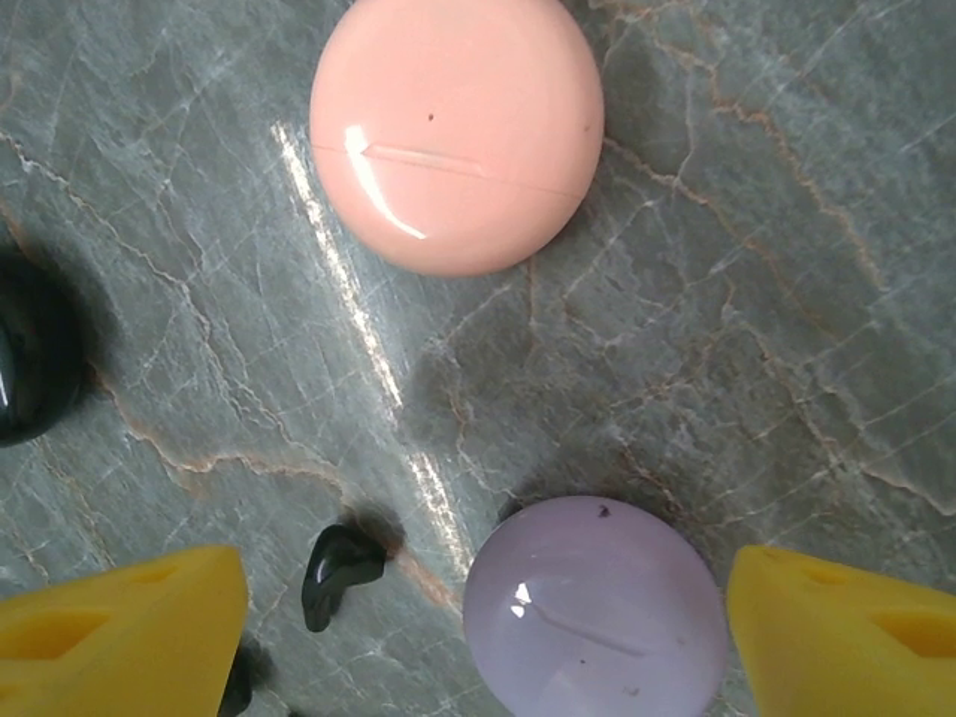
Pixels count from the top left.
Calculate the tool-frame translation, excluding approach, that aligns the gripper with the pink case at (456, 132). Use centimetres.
Left by 0.5 centimetres / up by 6.4 centimetres.

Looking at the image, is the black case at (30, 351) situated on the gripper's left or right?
Left.

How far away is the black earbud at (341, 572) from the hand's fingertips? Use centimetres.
4.8 centimetres.

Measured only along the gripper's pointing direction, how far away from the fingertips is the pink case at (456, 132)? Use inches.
1.1 inches.

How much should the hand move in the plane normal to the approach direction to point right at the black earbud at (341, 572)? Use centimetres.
Left by 3.2 centimetres / down by 2.6 centimetres.

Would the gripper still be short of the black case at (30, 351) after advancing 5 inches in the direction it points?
No.

